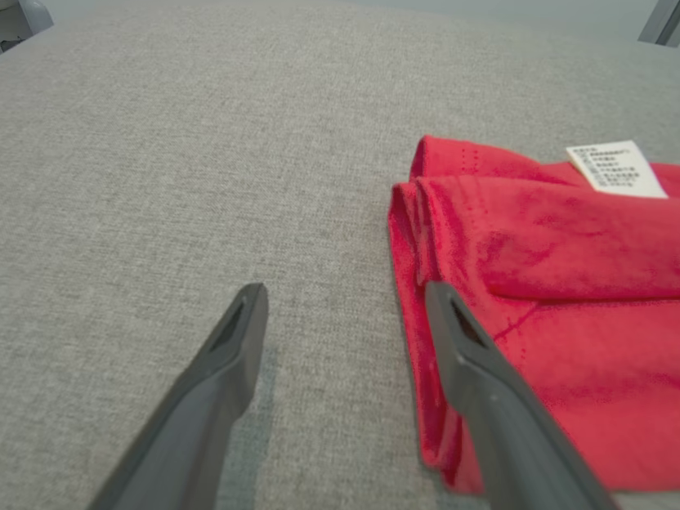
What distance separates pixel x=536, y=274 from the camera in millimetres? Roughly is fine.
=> 116 millimetres.
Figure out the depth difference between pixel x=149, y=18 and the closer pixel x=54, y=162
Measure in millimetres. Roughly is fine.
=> 125 millimetres.
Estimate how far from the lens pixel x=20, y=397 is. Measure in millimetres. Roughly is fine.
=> 112 millimetres.
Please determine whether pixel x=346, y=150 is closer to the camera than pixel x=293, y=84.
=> Yes.
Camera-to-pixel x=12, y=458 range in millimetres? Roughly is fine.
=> 102 millimetres.
